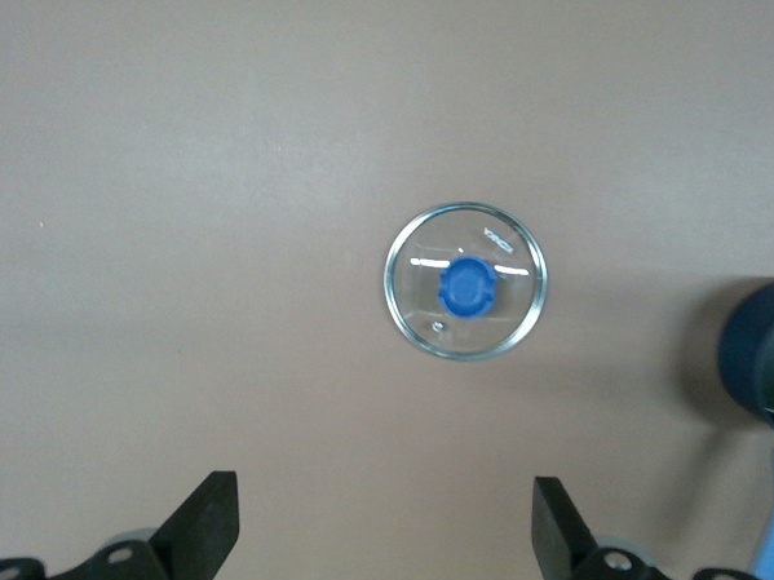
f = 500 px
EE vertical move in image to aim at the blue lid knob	Up.
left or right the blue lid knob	Right.
